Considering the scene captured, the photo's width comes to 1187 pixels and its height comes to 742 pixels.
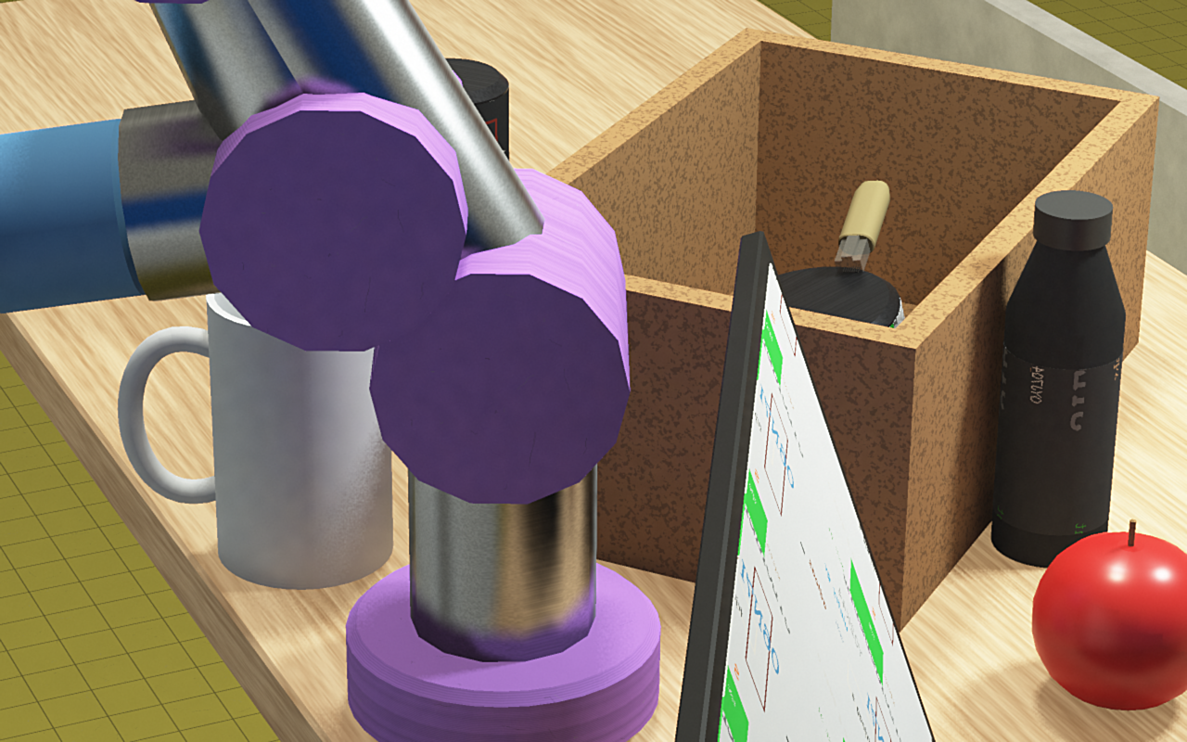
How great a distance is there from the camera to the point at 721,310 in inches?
49.17

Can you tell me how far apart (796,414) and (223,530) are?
0.329 m

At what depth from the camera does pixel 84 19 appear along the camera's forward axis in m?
1.908

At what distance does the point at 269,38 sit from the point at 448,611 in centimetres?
22.4

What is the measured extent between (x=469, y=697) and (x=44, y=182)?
0.763 feet

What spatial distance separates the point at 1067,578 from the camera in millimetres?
1197

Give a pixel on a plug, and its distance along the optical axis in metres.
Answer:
(861, 226), 1.433 metres

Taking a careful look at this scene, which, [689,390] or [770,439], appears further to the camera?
[689,390]

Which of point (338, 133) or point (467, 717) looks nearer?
point (338, 133)

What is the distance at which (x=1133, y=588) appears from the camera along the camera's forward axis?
1.184 metres

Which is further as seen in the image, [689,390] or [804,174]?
[804,174]

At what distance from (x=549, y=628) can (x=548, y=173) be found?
26.2cm

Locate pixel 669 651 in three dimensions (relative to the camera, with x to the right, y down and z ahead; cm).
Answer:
(2.9, 10.7, 125.4)

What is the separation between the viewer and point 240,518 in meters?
1.291

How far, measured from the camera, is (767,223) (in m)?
1.561

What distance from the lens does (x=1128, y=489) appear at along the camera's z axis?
54.30 inches

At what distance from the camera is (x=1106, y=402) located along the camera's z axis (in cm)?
129.1

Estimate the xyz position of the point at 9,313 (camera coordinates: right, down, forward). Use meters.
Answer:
(-0.272, -0.027, 1.535)
